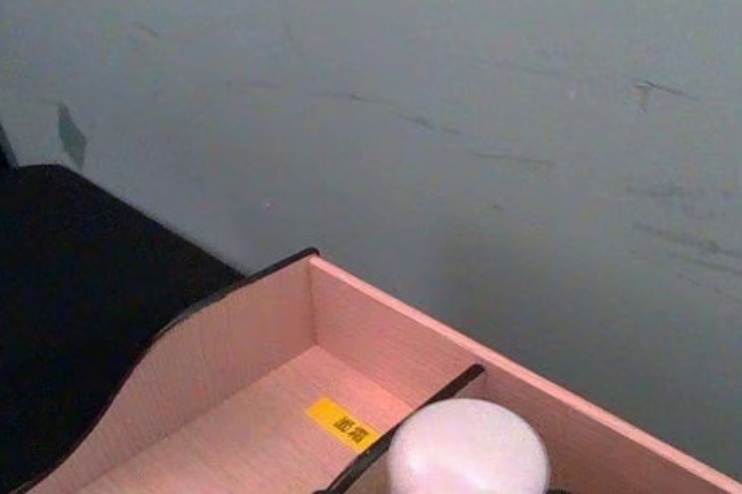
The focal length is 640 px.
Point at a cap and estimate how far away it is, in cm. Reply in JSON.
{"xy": [465, 483], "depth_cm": 13.2}
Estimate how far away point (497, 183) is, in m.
0.329
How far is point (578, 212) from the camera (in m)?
0.304
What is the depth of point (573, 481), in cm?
24.8
